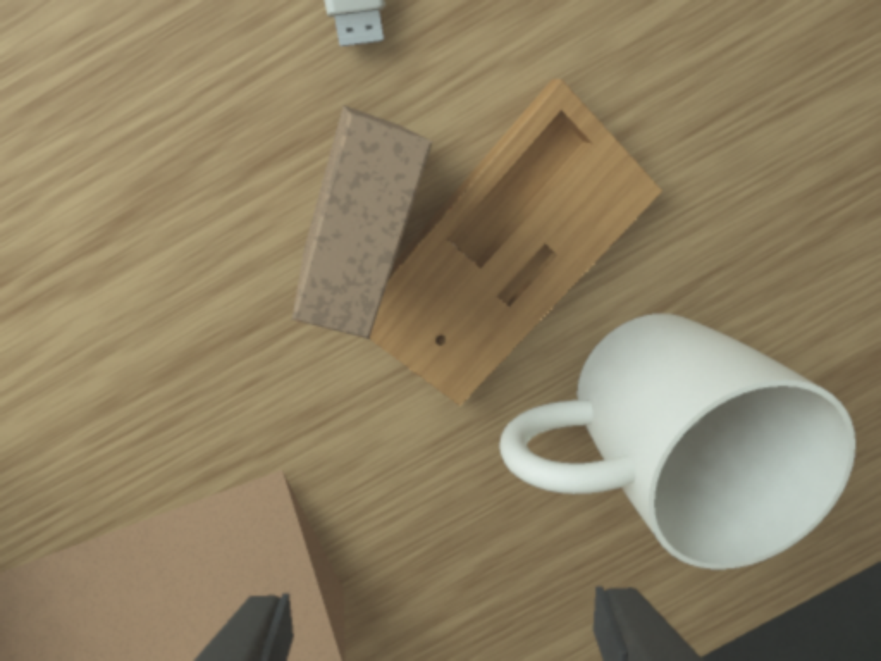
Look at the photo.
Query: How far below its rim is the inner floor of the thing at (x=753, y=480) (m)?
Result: 0.068 meters
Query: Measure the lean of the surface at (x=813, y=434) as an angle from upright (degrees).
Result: 1 degree
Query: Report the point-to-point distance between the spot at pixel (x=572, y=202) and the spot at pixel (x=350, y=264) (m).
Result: 0.106 meters
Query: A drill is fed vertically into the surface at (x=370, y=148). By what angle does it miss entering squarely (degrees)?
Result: 0 degrees
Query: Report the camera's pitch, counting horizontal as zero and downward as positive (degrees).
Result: 67 degrees
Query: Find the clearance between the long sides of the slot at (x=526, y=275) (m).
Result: 0.007 meters
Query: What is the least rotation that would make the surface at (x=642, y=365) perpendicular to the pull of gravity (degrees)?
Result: 87 degrees
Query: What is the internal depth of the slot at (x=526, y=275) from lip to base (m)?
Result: 0.004 meters
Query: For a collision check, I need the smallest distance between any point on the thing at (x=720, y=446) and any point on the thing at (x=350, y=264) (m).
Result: 0.077 meters
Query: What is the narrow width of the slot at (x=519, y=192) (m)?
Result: 0.017 meters
